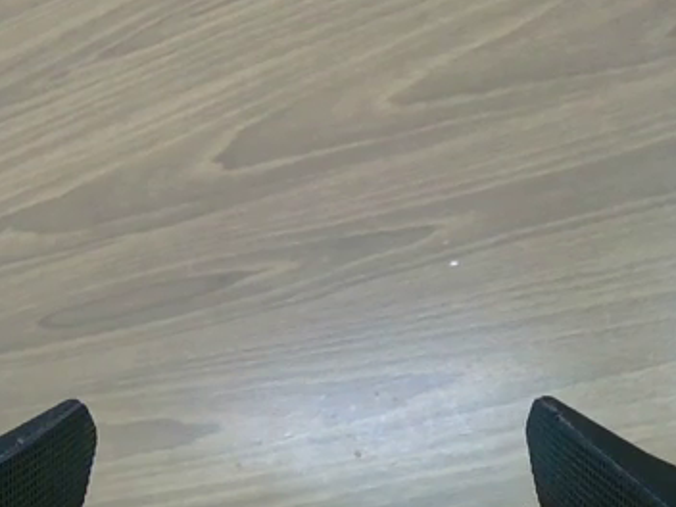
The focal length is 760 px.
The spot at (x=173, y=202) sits 0.442 m from the camera.
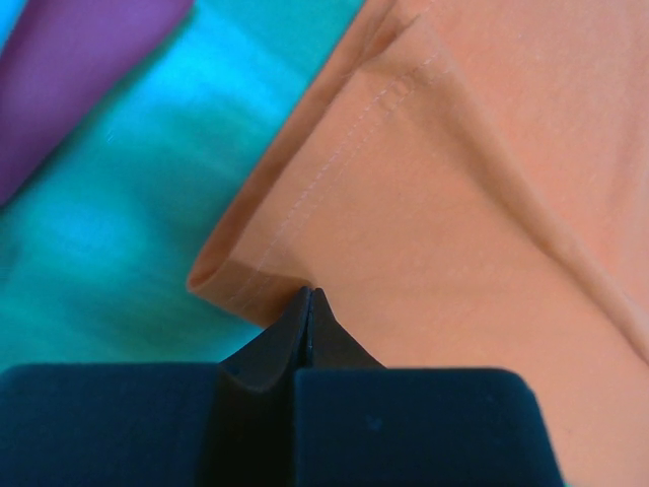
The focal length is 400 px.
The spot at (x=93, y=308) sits 0.131 m from the camera.
